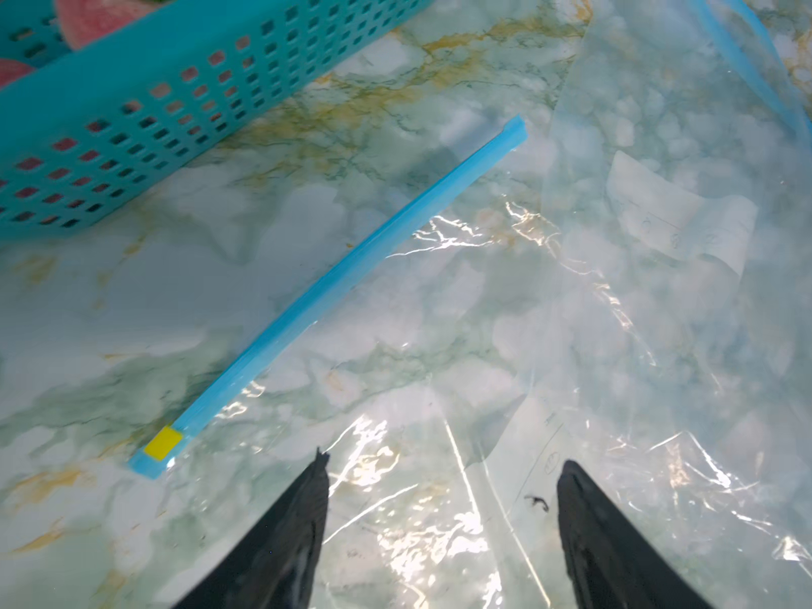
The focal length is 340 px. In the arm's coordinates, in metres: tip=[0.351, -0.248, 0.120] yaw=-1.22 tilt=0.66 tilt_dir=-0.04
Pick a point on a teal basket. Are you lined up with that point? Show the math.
Teal basket: pixel (47, 153)
Going straight down, the gripper lands at: (385, 405)
Offset right in the picture: about -0.119 m
Offset up in the picture: about 0.091 m
Picture right, in the arm's axes = (cos(yaw), sin(yaw)) = (cos(-1.22), sin(-1.22)) = (0.344, -0.939)
Picture up, in the arm's axes = (-sin(yaw), cos(yaw)) = (0.939, 0.344)
Move = offset right * picture right + offset up * picture up = -0.119 * (0.344, -0.939) + 0.091 * (0.939, 0.344) = (0.045, 0.143) m
New position = tip + move = (0.351, -0.248) + (0.045, 0.143) = (0.396, -0.105) m
Distance to move = sqrt(0.045^2 + 0.143^2) = 0.150 m
Lined up (within 0.02 m)? 0.150 >= 0.02, so no
